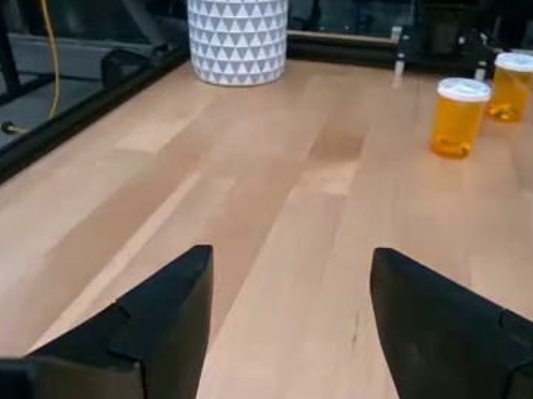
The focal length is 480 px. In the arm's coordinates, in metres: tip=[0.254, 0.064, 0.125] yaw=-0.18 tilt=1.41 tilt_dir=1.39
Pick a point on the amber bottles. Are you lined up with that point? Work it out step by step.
Amber bottles: pixel (458, 116)
Where the gripper would land if it went straight down: below the image
Gap right in the image ≈ 0.181 m
Gap up in the image ≈ 0.331 m
Image right, in the arm's axes = (cos(yaw), sin(yaw)) = (cos(-0.18), sin(-0.18)) = (0.984, -0.179)
Image up, in the arm's axes = (-sin(yaw), cos(yaw)) = (0.179, 0.984)
Move = gap right × image right + gap up × image up = 0.181 × (0.984, -0.179) + 0.331 × (0.179, 0.984) = (0.237, 0.293) m
Target = tip + move = (0.254, 0.064) + (0.237, 0.293) = (0.491, 0.357) m
Length of the move = √(0.237² + 0.293²) = 0.377 m
Lined up (within 0.02 m)? 0.377 ≥ 0.02, so no
